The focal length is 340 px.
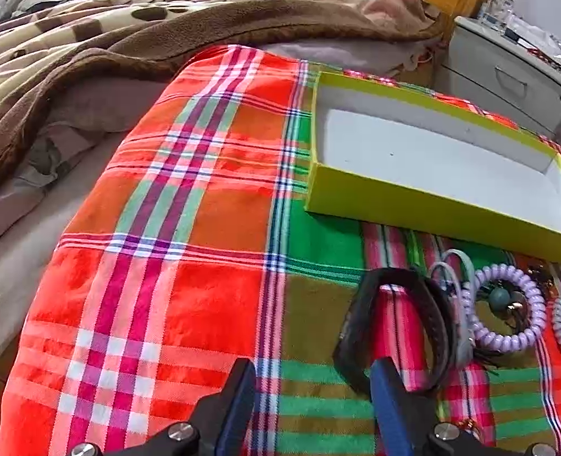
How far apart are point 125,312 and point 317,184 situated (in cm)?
11.8

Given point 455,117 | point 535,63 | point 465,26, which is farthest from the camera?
point 465,26

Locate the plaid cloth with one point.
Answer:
[184,209]

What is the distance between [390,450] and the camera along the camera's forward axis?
0.245 ft

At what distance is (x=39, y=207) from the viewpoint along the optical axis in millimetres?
320

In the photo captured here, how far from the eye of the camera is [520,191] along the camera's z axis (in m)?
0.258

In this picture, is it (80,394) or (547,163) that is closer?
(80,394)

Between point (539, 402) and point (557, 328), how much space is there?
56 mm

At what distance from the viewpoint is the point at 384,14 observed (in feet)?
2.368

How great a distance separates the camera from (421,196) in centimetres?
17.8

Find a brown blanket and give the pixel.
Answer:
(14,83)

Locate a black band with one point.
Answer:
(393, 330)

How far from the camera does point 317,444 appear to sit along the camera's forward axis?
113 millimetres

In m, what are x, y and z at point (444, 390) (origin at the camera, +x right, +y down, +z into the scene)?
(0.077, 0.076, 0.133)

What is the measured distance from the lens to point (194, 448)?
2.68 inches

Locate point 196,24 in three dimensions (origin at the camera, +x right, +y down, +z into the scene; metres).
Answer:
(-0.128, -0.304, 0.426)

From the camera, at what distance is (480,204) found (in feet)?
0.752

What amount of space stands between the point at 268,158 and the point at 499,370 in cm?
19.5

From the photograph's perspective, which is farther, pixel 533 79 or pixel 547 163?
pixel 533 79

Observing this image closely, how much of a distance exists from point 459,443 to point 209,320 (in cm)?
11.2
